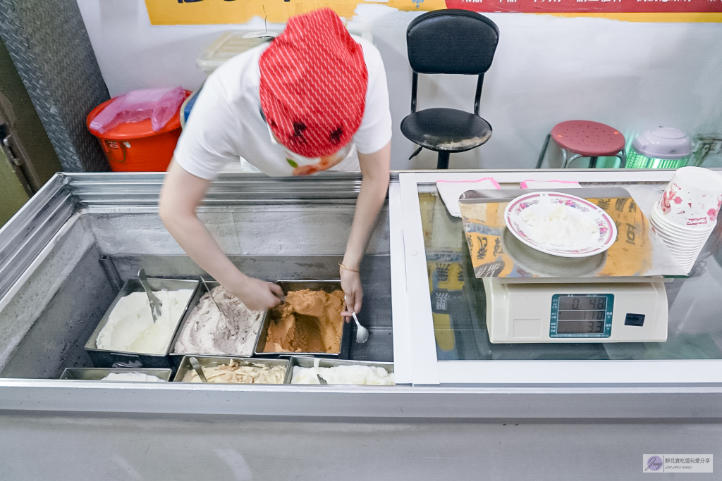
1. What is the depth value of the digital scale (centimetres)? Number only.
83.8
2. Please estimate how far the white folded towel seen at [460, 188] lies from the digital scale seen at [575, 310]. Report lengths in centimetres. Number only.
36.8
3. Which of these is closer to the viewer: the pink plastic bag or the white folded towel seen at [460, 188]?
white folded towel
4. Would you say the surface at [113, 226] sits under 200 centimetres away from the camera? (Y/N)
Y.
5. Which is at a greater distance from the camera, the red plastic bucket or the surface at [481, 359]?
red plastic bucket
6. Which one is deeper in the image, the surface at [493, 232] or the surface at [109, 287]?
surface at [109, 287]
